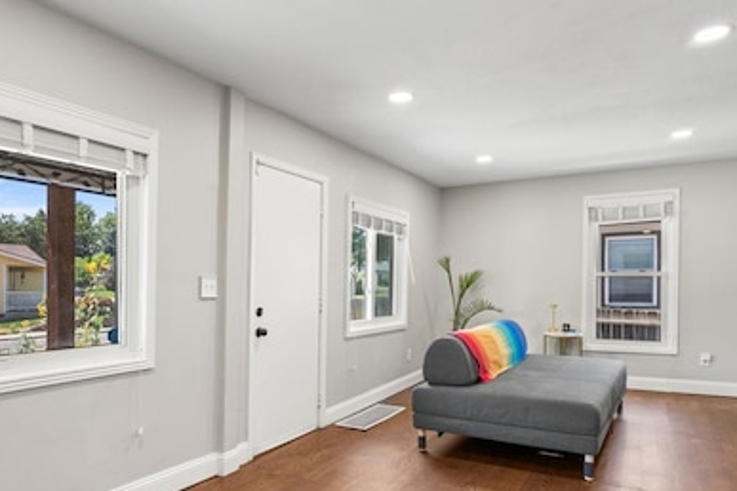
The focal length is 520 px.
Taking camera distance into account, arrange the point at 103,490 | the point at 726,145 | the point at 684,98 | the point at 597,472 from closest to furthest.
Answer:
the point at 103,490 → the point at 597,472 → the point at 684,98 → the point at 726,145

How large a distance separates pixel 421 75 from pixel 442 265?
3391 millimetres

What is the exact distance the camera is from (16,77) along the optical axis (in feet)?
7.51

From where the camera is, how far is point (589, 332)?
595cm

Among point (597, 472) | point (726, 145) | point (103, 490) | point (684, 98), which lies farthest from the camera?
point (726, 145)

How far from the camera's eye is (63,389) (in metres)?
2.35

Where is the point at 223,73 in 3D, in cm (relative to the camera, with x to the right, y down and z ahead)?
(-87, -101, 319)

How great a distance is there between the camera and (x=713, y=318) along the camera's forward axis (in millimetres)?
5419

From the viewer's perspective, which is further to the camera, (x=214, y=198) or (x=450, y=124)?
(x=450, y=124)

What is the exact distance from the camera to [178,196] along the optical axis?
299 centimetres

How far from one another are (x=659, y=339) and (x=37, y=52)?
6.02 m

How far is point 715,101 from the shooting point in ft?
12.4

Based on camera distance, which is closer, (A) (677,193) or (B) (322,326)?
(B) (322,326)

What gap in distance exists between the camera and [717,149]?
508 centimetres

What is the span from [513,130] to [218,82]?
2.41m

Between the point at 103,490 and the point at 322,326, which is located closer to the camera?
the point at 103,490

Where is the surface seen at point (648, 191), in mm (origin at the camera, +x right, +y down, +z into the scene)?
(3028, -559, 5772)

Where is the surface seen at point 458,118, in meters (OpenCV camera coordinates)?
(0.68, -0.95, 4.12)

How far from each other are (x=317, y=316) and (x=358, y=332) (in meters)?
0.71

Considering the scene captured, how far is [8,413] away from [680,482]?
359cm

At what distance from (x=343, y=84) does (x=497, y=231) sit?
3637 mm

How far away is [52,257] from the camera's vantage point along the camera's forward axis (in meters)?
2.50

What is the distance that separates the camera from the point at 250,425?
11.1 ft
